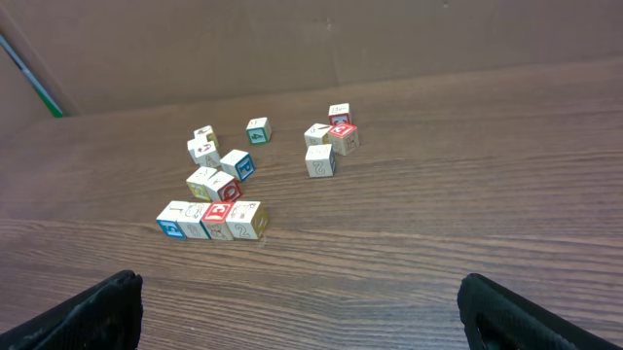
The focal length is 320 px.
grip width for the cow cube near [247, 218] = 1.8 inches
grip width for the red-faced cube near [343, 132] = 1.5 inches
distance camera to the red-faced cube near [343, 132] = 16.3 inches
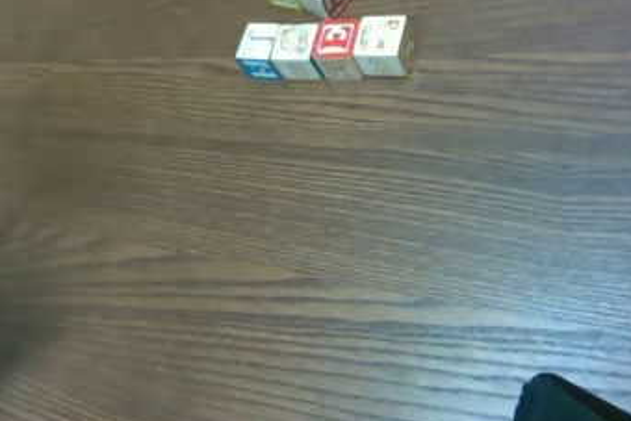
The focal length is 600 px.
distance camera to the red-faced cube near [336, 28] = 16.2 inches
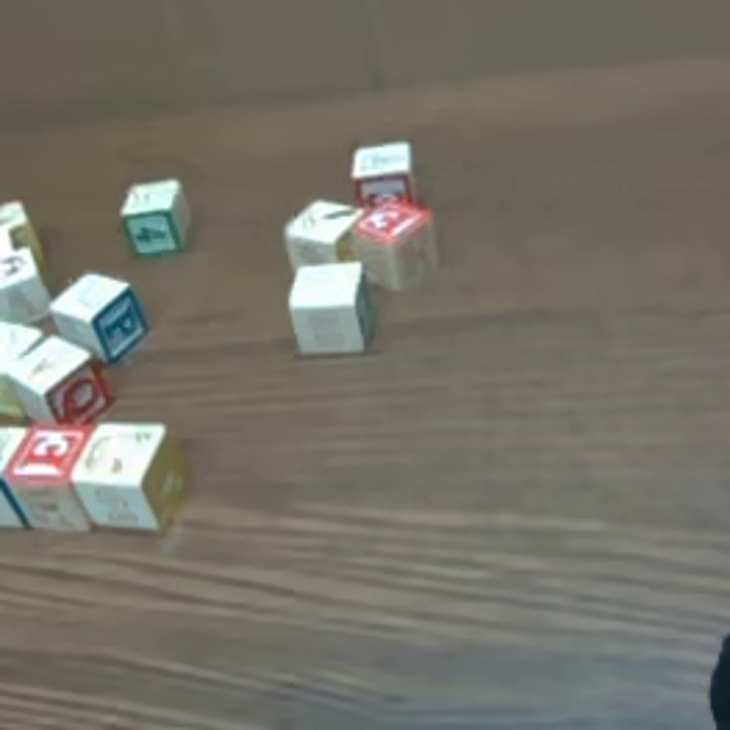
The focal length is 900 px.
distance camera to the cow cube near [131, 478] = 13.1 inches
